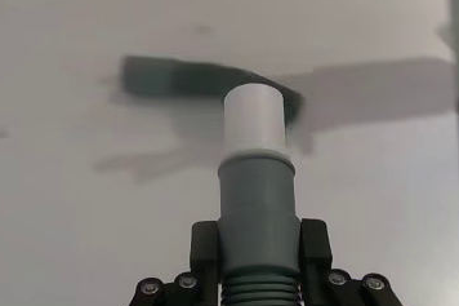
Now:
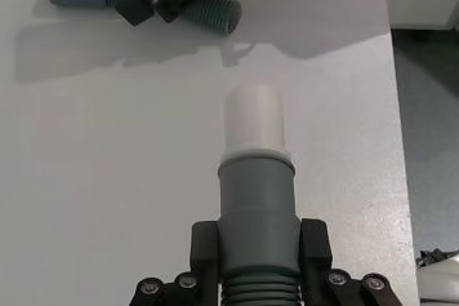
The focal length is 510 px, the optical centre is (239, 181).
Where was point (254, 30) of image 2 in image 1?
[322, 116]
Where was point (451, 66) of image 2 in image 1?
out of view
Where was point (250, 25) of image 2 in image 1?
[318, 113]
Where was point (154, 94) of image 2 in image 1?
[214, 182]
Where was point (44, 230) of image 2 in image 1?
out of view
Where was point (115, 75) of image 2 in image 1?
[178, 162]
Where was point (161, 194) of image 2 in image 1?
hidden
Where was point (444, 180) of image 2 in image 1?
out of view
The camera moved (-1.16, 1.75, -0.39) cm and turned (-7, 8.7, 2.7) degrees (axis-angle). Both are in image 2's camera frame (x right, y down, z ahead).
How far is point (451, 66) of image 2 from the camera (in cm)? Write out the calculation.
In image 1: out of view, so can't triangulate
Estimated depth ≈ 131.6 cm
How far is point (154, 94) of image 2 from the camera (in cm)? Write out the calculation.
In image 1: (214, 182)
Lens distortion: small
Without the rotation = (214, 182) rotated by (7, -8.7, -2.7) degrees = (133, 122)
Parallax in y = 122 - 94 = 28 px
Pixels from centre = 122 - 181 = -59 px
Depth = (focal length × move down - pixels from centre × move ahead) / parallax = (510 × 1.75 - (-59) × (-0.39)) / 28 = (892.5 - 23.01) / 28 = 869.49 / 28 = 31.1 cm
